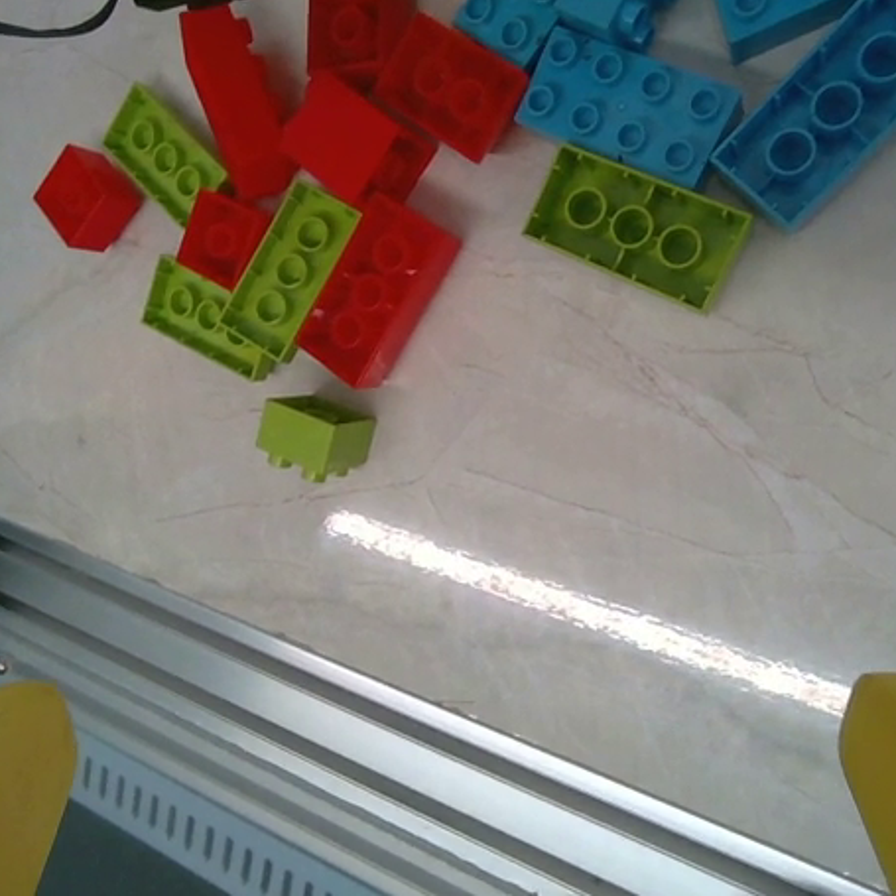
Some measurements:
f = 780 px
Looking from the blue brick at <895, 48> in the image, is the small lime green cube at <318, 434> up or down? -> Down
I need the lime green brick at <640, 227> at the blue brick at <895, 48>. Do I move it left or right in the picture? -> Right
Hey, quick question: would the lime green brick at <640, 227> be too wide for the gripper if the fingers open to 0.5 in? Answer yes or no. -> Yes
